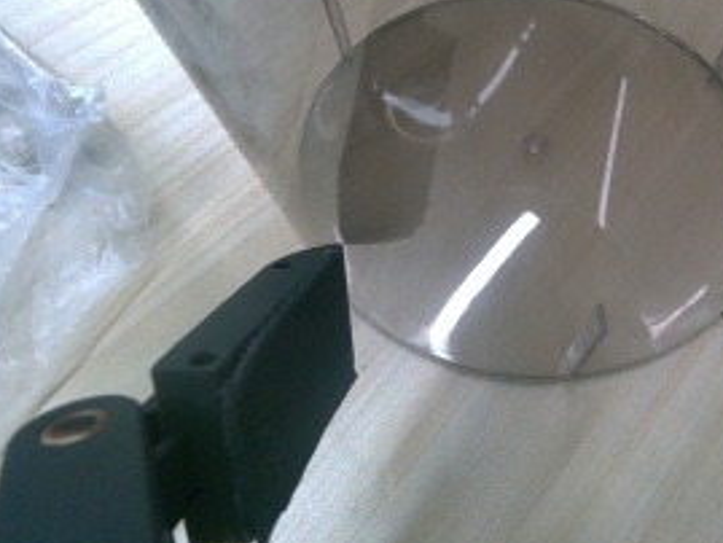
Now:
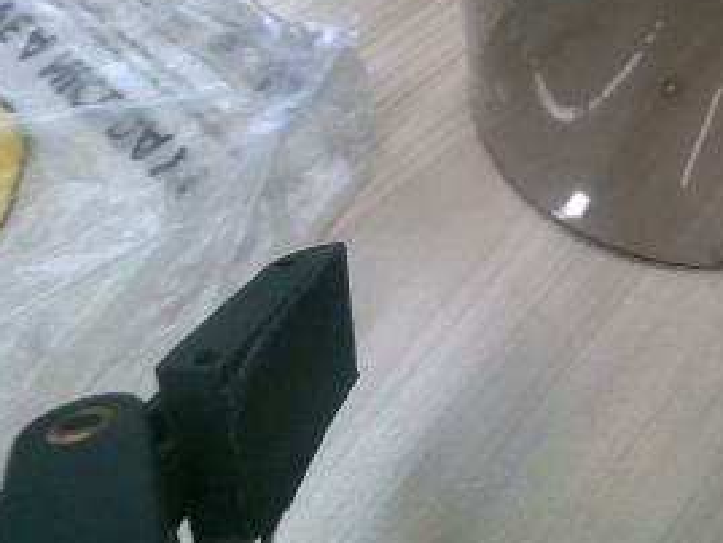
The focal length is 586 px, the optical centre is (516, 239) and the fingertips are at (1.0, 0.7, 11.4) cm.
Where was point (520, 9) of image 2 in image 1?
[357, 55]
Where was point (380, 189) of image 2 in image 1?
[165, 288]
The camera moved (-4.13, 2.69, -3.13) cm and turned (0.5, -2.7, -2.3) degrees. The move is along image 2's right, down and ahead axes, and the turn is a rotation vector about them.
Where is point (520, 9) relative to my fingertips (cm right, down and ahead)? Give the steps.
Same point in image 1: (357, 55)
Lens distortion: small
With the camera's turn undone = (357, 55) rotated by (-0.5, 2.7, 2.3) degrees = (394, 57)
Shift in x = 394 - 520 = -126 px
Pixels from centre = 394 - 516 = -122 px
Depth = (focal length · move right - pixels from centre · move ahead) / shift = (586 · (-4.13) - (-122) · (-3.13)) / (-126) = (-2420.18 - 381.86) / (-126) = -2802.04 / (-126) = 22.2 cm
Right of the camera = (x - centre x) · depth / focal length = (520 - 516) · 22.2 / 586 = 0.2 cm
Down from the camera = (y - centre y) · depth / focal length = (9 - 239) · 22.2 / 586 = -8.7 cm
From the fingertips = (right, down, depth) - fingertips = (0.2, -8.7, 22.2) - (1.0, 0.7, 11.4) = (-0.8, -9.4, 10.8) cm
Between the fingers? no
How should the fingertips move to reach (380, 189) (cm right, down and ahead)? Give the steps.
Same point in image 1: (165, 288)
Lens distortion: small
With the camera's turn undone = (165, 288) rotated by (-0.5, 2.7, 2.3) degrees = (200, 279)
Shift in x = 200 - 380 = -180 px
Pixels from centre = 200 - 516 = -316 px
Depth = (focal length · move right - pixels from centre · move ahead) / shift = (586 · (-4.13) - (-316) · (-3.13)) / (-180) = (-2420.18 - 989.08) / (-180) = -3409.26 / (-180) = 18.9 cm
Right of the camera = (x - centre x) · depth / focal length = (380 - 516) · 18.9 / 586 = -4.4 cm
Down from the camera = (y - centre y) · depth / focal length = (189 - 239) · 18.9 / 586 = -1.6 cm
From the fingertips = (right, down, depth) - fingertips = (-4.4, -1.6, 18.9) - (1.0, 0.7, 11.4) = (-5.4, -2.3, 7.5) cm
Between the fingers? no
